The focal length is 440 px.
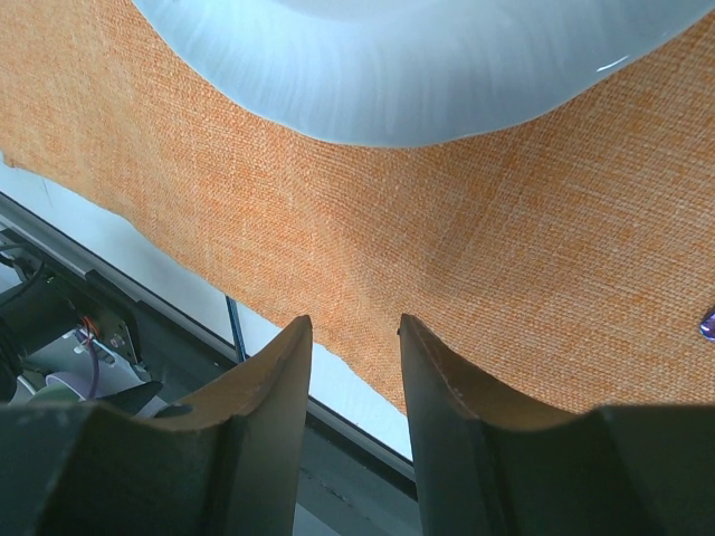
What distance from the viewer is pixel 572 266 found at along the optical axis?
0.146m

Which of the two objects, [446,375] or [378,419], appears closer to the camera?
[446,375]

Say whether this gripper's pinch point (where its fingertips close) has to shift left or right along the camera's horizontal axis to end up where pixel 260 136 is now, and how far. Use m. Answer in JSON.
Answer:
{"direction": "left", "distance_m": 0.041}

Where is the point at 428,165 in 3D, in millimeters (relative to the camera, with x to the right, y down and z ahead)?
(24, -38, 151)

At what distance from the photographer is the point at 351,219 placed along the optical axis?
0.182 meters

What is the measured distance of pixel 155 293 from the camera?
1.130ft

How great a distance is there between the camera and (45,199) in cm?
37.0

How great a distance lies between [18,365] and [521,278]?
43.8 cm

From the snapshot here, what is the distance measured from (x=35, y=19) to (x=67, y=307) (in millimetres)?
267

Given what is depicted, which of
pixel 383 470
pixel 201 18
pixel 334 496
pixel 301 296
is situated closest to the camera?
pixel 201 18

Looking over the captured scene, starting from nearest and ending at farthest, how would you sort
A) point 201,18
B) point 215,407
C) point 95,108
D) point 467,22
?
point 215,407, point 467,22, point 201,18, point 95,108

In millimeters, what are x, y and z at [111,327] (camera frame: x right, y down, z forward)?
(-237, 51, 414)

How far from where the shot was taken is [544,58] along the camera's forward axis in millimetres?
90

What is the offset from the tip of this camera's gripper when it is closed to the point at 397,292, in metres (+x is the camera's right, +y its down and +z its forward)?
(0.018, -0.010, 0.037)

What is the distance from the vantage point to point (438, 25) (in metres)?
0.104

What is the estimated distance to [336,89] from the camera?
4.80 inches

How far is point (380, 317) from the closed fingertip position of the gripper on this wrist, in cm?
5.2

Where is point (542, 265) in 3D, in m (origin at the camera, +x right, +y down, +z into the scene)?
(0.064, -0.003, 0.151)

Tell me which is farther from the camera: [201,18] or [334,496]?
[334,496]

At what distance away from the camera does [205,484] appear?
55mm

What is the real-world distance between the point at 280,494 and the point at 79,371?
0.585m

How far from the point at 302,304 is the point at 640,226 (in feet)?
0.513

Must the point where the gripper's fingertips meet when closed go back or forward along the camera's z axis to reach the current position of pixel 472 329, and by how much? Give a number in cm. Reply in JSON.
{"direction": "forward", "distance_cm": 2.7}

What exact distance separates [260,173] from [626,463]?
191 millimetres

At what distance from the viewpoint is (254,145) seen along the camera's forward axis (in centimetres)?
19.4

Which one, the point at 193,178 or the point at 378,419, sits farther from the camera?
the point at 378,419

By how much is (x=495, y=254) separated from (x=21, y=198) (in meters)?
0.437
